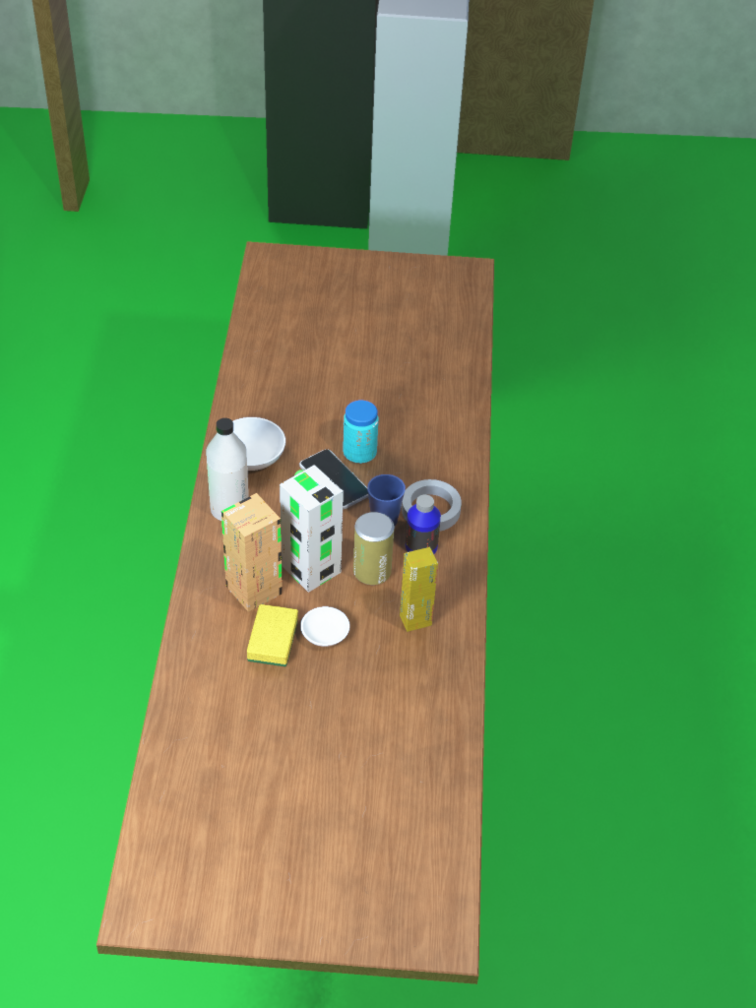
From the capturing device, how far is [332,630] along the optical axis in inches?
95.08

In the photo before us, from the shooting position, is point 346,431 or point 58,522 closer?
point 346,431

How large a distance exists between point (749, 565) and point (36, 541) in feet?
5.960

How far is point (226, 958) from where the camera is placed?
203.1cm

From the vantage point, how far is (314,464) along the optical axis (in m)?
2.672

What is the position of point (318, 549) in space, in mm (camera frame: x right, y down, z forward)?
(-100, 77, 2412)

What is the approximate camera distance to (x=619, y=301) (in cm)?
439.4

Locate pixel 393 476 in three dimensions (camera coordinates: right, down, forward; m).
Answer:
(0.027, -0.048, 2.551)

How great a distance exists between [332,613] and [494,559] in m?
1.300

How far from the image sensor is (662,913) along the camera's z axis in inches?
118.95

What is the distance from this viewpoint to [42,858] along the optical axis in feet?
10.031

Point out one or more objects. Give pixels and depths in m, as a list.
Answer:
- bottle (226,469): 2.478 m
- can (373,548): 2.415 m

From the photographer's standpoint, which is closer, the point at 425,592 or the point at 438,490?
the point at 425,592

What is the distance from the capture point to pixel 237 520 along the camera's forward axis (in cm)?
232.1

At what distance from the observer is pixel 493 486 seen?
3846mm

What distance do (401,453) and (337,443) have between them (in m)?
0.123

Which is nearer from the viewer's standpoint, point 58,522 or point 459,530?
point 459,530

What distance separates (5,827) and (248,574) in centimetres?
110.7
